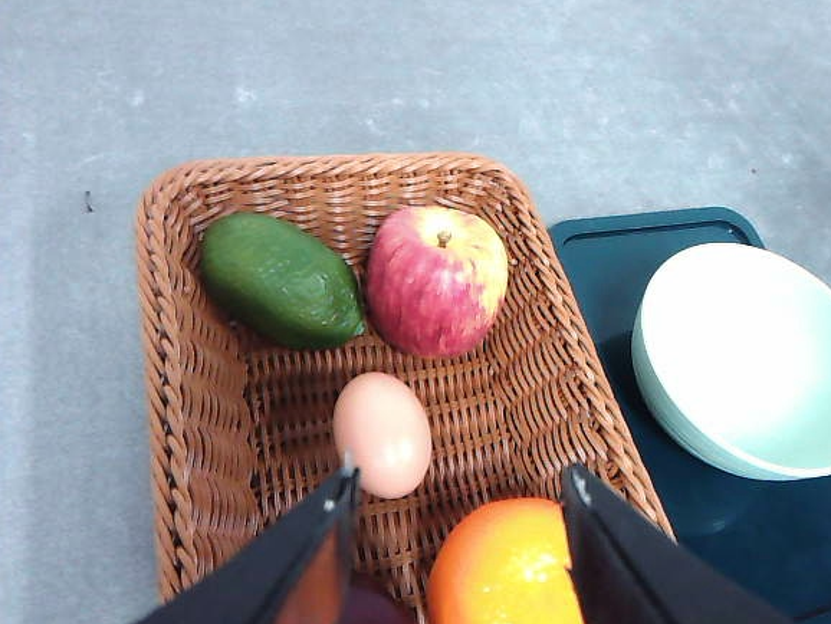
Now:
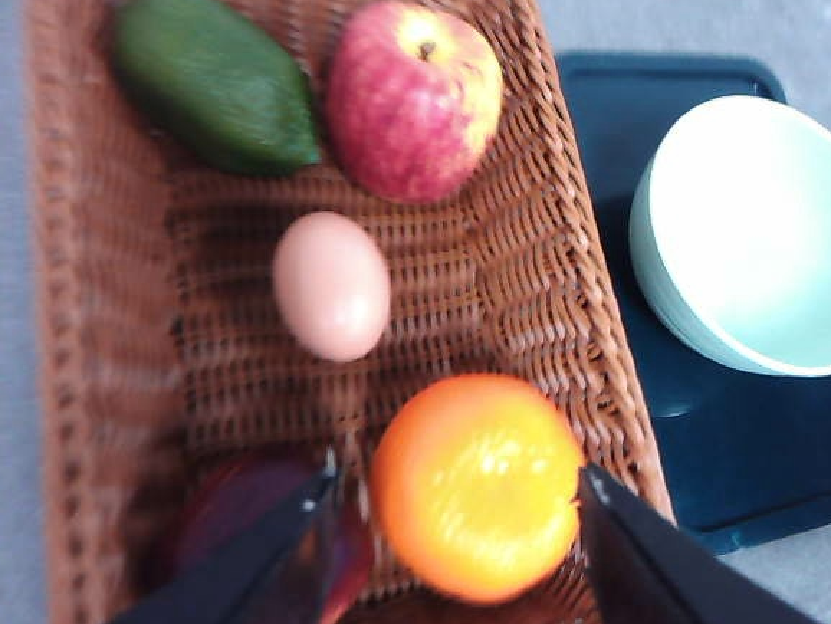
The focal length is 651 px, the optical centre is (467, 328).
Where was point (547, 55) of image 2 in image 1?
[541, 230]
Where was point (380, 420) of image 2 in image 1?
[430, 550]
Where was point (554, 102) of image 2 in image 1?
[551, 265]
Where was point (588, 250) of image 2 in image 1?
[595, 383]
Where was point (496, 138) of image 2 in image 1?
[508, 298]
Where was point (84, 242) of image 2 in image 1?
[187, 414]
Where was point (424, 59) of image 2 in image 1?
[443, 246]
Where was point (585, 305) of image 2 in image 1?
[599, 429]
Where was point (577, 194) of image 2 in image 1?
[579, 337]
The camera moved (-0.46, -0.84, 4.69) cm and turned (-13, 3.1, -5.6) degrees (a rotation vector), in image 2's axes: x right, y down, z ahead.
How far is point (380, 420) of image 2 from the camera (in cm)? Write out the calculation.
Same point in image 1: (430, 550)
Lens distortion: small
Without the rotation = (430, 550) rotated by (13, -3.1, 5.6) degrees = (383, 389)
Parallax in y = 389 − 420 = -31 px
Pixels from centre = 389 − 328 = 61 px
Depth = (focal length × move down − pixels from centre × move ahead) / parallax = (651 × (-0.84) − 61 × 4.69) / (-31) = (-546.84 − 286.09) / (-31) = -832.93 / (-31) = 26.9 cm
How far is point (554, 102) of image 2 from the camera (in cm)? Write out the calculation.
Same point in image 1: (551, 265)
Lens distortion: small
Without the rotation = (551, 265) rotated by (13, -3.1, 5.6) degrees = (532, 118)
Parallax in x = 532 − 554 = -22 px
Pixels from centre = 532 − 467 = 65 px
Depth = (focal length × move right − pixels from centre × move ahead) / parallax = (651 × (-0.46) − 65 × 4.69) / (-22) = (-299.46 − 304.85) / (-22) = -604.31 / (-22) = 27.5 cm
